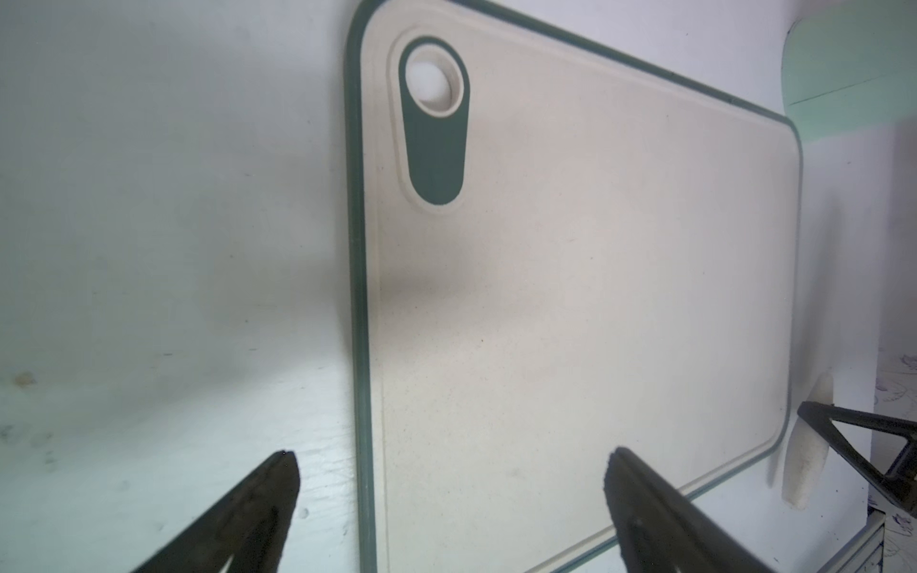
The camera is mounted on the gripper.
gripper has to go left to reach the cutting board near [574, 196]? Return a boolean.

false

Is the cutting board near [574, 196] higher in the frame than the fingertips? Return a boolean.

true

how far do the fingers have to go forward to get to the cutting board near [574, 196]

approx. 11.8 centimeters

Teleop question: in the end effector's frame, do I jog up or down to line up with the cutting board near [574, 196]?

up

